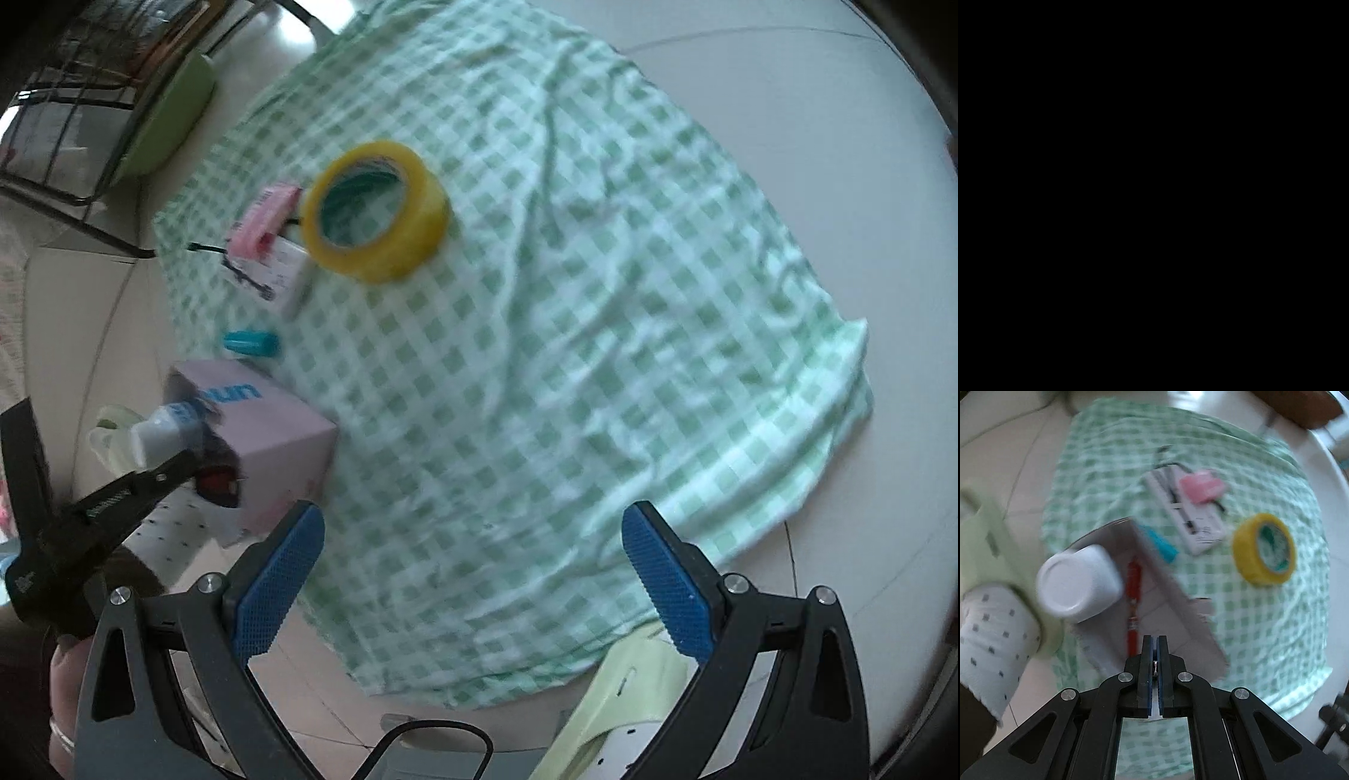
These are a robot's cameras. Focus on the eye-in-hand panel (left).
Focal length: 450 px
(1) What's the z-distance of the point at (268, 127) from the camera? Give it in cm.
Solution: roughly 31.0 centimeters
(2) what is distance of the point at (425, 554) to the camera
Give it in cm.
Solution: roughly 37.5 centimeters
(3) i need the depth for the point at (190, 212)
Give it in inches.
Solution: roughly 14.0 inches
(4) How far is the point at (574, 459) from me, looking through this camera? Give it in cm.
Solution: roughly 32.5 centimeters
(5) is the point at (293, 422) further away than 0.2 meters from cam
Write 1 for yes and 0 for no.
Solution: 1
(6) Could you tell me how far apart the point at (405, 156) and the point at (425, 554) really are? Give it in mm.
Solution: roughly 350 millimeters
